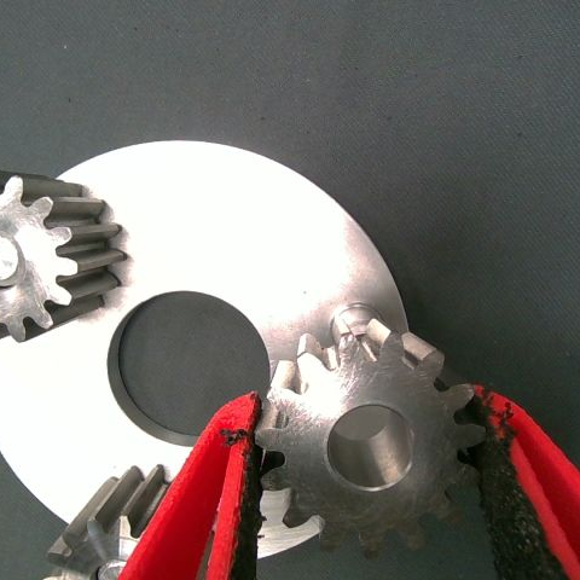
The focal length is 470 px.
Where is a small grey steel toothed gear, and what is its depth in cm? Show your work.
Position in the image: (23, 254)
Endpoints: (28, 174), (28, 337)
Size in the image = 337 - 174 = 163 px
Physical size ~ 4.0 cm
Depth = focal length * physical size / size in the image = 470 * 4.0 / 163 = 11.5 cm
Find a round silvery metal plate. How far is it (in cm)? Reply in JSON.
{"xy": [225, 224], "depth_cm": 13.5}
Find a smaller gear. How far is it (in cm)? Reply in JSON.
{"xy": [93, 549], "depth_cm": 12.6}
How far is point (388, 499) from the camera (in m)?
0.081
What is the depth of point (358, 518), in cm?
8.1
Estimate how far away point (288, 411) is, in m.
0.080
